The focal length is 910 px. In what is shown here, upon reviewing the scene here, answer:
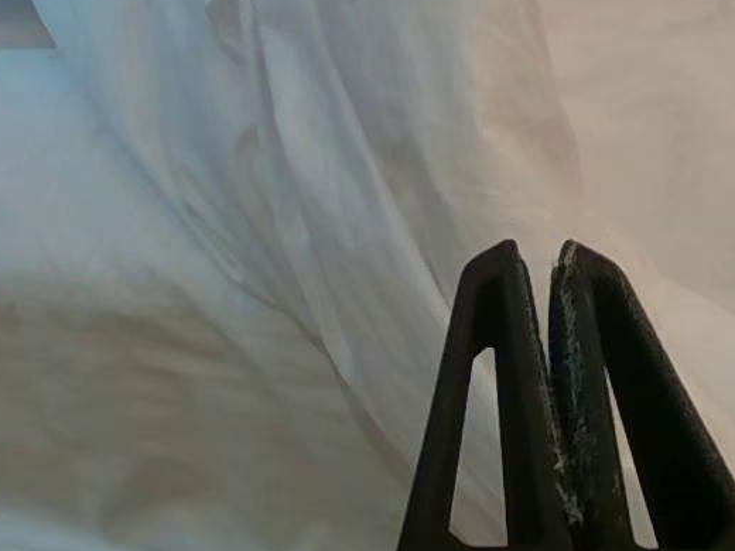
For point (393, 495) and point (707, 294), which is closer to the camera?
point (707, 294)

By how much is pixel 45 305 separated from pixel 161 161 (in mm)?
100

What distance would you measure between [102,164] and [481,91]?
292 millimetres

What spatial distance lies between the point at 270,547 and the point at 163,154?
25.2 centimetres

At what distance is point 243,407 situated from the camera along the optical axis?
1.687 feet

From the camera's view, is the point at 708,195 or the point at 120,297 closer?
the point at 708,195

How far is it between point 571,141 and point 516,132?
4.0cm

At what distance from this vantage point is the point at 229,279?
481 mm

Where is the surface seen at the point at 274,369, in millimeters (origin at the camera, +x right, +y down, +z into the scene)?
(-46, 49, 486)

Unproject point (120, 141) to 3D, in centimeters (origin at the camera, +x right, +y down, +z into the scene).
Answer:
(-13.2, -7.3, 52.1)

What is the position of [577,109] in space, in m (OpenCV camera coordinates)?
(0.103, -0.081, 0.439)

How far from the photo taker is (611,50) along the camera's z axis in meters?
0.459

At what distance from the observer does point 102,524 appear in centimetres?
61.1

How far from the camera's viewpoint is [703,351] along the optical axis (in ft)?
1.223

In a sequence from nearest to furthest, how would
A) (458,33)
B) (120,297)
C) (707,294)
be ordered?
(458,33), (707,294), (120,297)

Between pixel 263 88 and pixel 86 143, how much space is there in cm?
17.3

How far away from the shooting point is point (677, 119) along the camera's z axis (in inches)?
17.05

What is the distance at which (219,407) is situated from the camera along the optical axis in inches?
20.51

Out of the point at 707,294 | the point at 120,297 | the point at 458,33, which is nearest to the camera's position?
the point at 458,33

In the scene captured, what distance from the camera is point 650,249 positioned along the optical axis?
0.405m

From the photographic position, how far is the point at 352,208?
33.1 cm

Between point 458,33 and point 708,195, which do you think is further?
point 708,195

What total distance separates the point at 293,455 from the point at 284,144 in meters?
0.226
